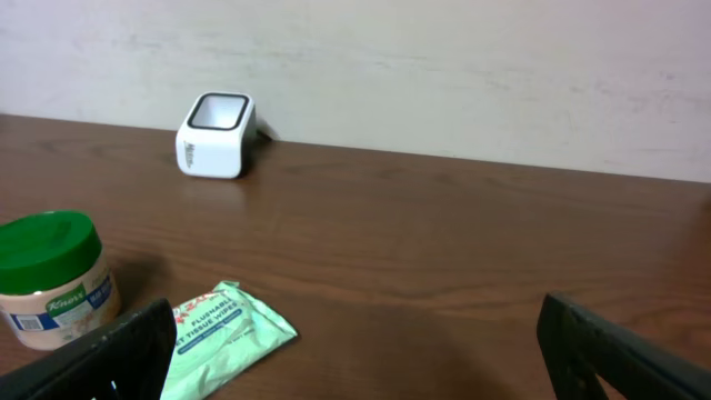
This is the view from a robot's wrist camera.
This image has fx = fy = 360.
Do we move right or left to line up with the jar?
Options: left | right
left
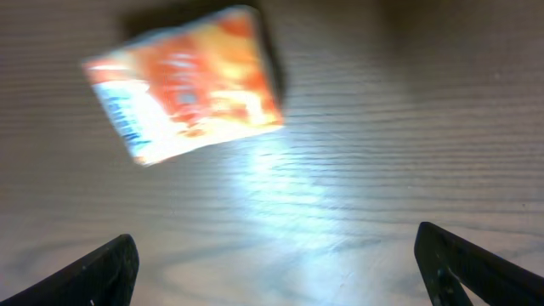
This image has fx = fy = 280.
Do we move right or left to line up with the orange snack packet?
Options: right | left
left
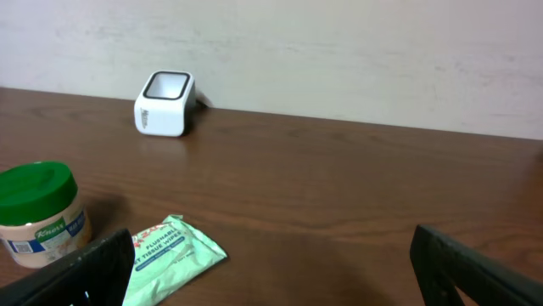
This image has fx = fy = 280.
Do we move right or left to line up with the jar?
Options: left | right
left
